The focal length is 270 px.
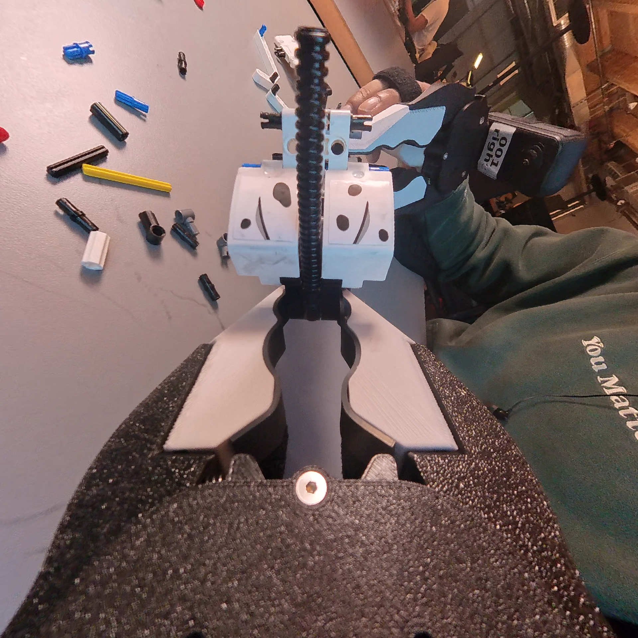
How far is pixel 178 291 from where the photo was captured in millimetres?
143

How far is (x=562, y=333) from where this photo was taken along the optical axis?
0.956ft

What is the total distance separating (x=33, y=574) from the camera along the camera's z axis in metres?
0.082

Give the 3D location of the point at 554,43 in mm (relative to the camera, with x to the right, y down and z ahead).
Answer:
(3545, -4156, 4036)

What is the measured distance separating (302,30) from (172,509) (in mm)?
106

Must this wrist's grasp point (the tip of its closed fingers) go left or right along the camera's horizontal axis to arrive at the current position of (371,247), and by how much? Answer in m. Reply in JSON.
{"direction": "right", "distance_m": 0.018}

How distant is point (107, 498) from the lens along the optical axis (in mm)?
54

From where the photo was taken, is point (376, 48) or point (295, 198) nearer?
point (295, 198)

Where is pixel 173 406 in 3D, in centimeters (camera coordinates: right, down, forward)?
(-4.0, 2.4, 7.3)

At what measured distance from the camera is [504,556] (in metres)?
0.044

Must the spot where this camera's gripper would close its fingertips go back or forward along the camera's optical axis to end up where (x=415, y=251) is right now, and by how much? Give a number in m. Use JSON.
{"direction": "forward", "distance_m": 0.262}

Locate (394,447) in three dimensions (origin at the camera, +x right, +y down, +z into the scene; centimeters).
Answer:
(1.8, 3.1, 6.4)

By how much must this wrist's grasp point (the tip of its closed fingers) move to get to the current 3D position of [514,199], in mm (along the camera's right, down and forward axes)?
(2711, -1647, 3559)

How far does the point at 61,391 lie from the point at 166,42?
0.246 metres

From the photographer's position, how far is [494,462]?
6.1 cm

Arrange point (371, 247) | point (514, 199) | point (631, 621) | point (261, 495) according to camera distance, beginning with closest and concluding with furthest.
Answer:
point (261, 495) < point (371, 247) < point (631, 621) < point (514, 199)

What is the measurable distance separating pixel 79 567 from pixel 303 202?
95 mm

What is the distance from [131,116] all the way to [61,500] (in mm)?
192

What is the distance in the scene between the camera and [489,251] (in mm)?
422

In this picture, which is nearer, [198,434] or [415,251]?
[198,434]

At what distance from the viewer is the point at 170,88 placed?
0.183 meters

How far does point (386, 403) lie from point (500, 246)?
460 mm

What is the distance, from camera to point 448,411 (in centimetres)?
7.2

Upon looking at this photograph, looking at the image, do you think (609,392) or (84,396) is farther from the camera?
(609,392)

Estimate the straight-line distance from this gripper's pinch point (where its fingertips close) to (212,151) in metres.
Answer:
0.138

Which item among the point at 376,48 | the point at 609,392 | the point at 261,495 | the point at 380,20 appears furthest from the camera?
the point at 380,20

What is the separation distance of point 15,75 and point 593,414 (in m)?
0.436
